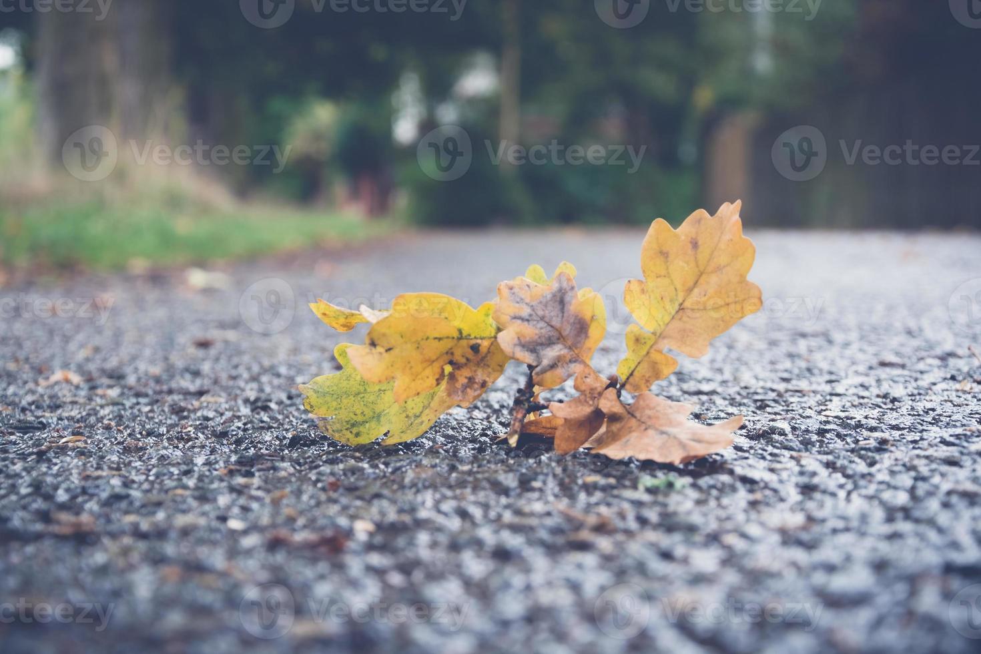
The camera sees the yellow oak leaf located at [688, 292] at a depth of 43.8 centimeters.
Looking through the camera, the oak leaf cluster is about 42.8 centimeters away.
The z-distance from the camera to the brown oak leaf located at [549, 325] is 42.8 centimeters.
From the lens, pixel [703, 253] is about 43.3 centimeters away.
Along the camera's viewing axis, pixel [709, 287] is 43.2 centimeters out.
